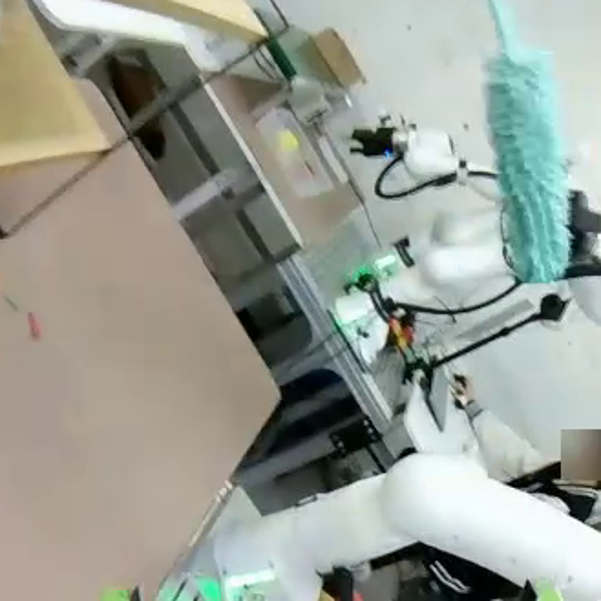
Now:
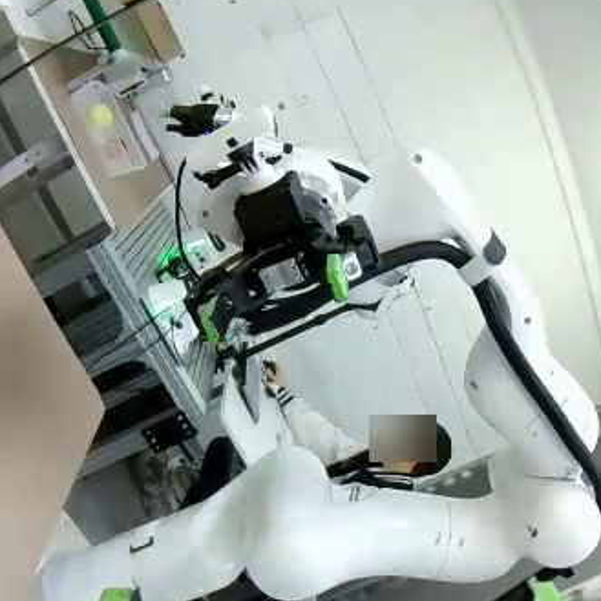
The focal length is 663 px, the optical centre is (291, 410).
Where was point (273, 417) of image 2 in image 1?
[460, 428]
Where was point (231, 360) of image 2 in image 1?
[419, 372]
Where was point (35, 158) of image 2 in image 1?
[226, 180]
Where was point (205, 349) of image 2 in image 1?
[393, 360]
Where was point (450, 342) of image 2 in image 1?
out of view
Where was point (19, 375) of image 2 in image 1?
[199, 358]
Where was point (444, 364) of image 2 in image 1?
out of view
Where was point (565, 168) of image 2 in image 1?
out of view
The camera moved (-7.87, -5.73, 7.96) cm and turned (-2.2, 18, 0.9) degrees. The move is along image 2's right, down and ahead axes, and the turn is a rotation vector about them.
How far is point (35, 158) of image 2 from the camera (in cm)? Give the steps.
Same point in image 1: (226, 180)
Lens distortion: too large to triangulate
Estimated depth ≈ 161.1 cm
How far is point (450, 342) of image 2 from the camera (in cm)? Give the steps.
Same point in image 1: out of view, so can't triangulate
Estimated depth ≈ 376.2 cm
